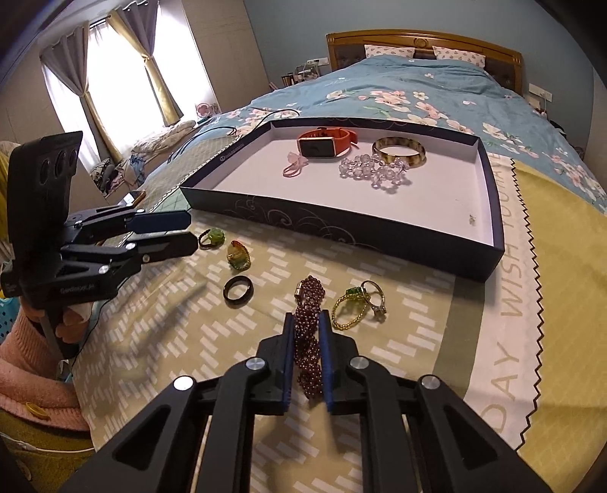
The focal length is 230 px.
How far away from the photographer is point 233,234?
0.197 meters

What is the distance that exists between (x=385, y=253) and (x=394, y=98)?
678 mm

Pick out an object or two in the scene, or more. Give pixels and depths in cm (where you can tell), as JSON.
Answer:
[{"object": "patterned cloth", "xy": [379, 265], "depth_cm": 14.5}, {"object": "dark red bead bracelet", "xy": [309, 300]}]

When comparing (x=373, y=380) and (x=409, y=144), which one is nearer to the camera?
(x=373, y=380)

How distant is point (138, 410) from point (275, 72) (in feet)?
10.222

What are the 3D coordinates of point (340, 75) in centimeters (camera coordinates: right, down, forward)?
(24.0, -125.2, 117.2)

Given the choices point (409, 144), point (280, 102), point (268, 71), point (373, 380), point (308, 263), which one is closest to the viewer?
point (373, 380)

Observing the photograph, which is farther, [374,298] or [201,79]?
[201,79]

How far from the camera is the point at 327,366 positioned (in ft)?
0.258

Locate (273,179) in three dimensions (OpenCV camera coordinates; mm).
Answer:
(-33, -90, 240)

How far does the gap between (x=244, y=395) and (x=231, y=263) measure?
12.0 cm

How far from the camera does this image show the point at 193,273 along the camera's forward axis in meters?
0.178

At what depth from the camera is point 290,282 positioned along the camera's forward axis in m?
0.152

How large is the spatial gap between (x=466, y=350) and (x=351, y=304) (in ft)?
0.240

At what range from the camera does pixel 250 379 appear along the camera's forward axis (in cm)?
7.0

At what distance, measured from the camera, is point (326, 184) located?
21.3cm

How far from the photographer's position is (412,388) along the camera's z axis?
0.225ft

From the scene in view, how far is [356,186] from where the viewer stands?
20.2cm
